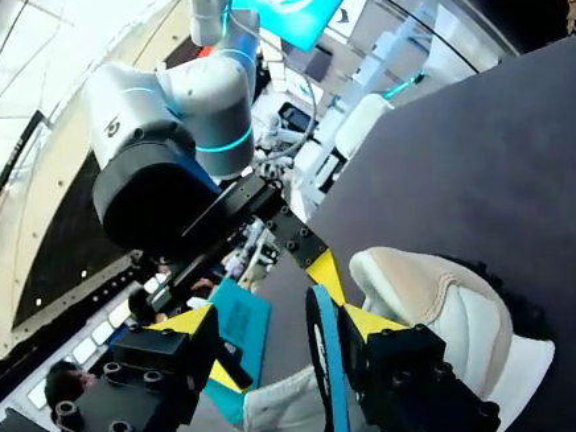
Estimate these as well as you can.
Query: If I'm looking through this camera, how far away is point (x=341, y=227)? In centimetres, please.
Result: Roughly 58.7 centimetres from the viewpoint.
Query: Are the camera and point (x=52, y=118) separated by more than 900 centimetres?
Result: no
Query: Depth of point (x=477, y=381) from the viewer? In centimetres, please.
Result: About 7.6 centimetres from the camera.
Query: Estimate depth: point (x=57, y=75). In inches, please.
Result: 154.1 inches.
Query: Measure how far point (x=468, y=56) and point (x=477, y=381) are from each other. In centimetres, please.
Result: Straight line: 194.5 centimetres.
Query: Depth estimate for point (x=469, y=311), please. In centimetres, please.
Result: I'd say 8.5 centimetres.
